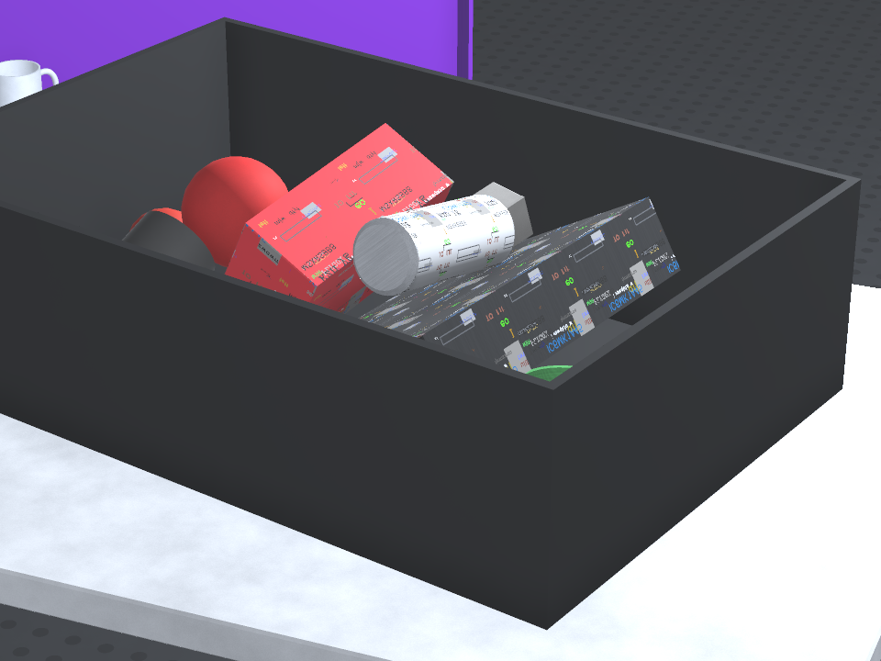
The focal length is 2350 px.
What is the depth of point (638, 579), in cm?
152.7
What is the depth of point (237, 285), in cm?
152.4
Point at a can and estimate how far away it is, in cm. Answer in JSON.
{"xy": [432, 244], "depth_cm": 158.2}
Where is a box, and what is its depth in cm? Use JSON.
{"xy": [331, 219], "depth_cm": 164.3}
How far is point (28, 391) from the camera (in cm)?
169.3
